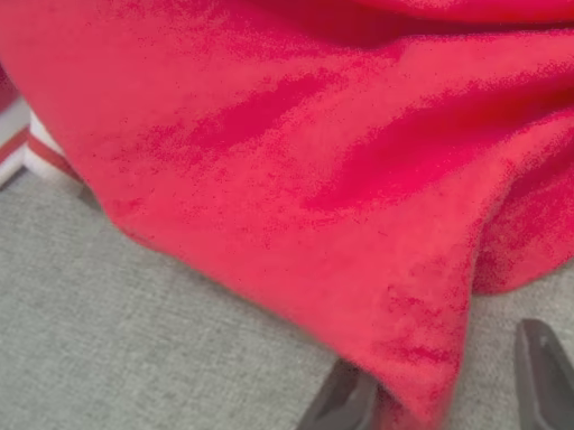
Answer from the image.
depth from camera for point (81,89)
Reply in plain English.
Point (81,89) appears at a camera distance of 15.1 centimetres.

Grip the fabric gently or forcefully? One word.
Gently

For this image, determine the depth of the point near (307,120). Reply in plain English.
The depth at the point near (307,120) is 13.8 centimetres.

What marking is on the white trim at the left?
The white trim has a red stripe on it.

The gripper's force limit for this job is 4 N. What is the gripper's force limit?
The gripper's force limit is 4 N.

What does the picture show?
A red piece of fabric with folds lies over a grey textured surface, with dark gripper fingers at the bottom edge.

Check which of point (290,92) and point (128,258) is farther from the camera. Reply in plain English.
Given point (290,92) and point (128,258), the farther one from the lens is point (128,258).

